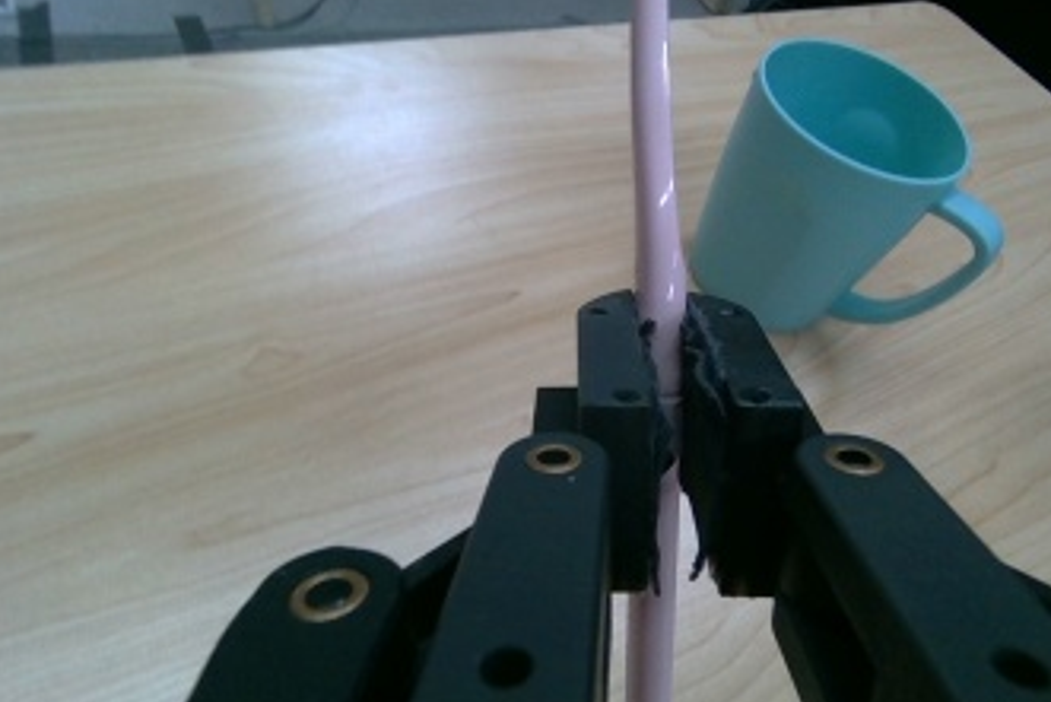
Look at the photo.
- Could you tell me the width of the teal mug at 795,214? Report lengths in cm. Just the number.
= 10.8
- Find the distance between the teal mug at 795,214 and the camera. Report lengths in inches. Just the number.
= 10.2
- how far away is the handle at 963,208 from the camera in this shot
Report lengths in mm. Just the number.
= 255
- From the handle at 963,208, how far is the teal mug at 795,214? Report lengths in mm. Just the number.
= 62
